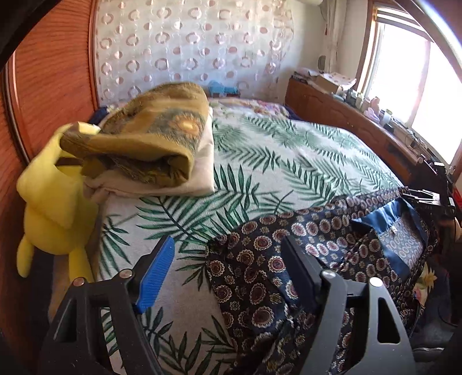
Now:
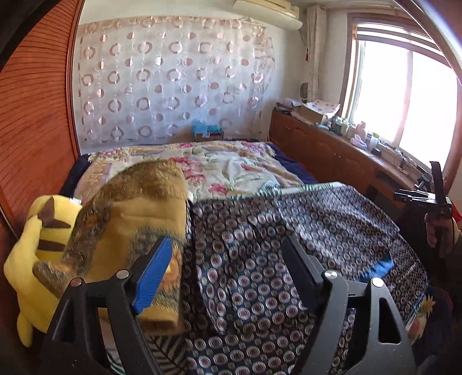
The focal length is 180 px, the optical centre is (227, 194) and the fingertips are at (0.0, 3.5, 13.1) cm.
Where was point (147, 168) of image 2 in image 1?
[174, 87]
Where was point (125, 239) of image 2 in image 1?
[152, 118]
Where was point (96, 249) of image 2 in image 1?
[126, 125]
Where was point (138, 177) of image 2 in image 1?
[165, 91]
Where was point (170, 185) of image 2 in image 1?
[195, 95]
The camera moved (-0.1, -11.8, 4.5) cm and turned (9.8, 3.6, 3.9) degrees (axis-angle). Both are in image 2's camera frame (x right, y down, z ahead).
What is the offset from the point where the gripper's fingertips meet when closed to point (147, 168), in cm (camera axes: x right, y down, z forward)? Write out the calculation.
In image 1: (174, 87)
Lens distortion: too large to triangulate
Depth by eye ≈ 30.5 cm
Right of the camera ≈ -14.8 cm
Down from the camera ≈ -4.9 cm
From the fingertips = (right, down, depth) − fingertips = (-14.8, -4.9, 30.5) − (0.0, 3.5, 13.1) = (-14.8, -8.4, 17.4) cm
Between the fingers? no
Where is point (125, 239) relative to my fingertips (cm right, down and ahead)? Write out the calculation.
In image 1: (152, 118)
Lens distortion: too large to triangulate
Depth by eye ≈ 18.1 cm
Right of the camera ≈ -12.0 cm
Down from the camera ≈ 5.2 cm
From the fingertips = (right, down, depth) − fingertips = (-12.0, 5.2, 18.1) − (0.0, 3.5, 13.1) = (-12.0, 1.7, 5.0) cm
Between the fingers? no
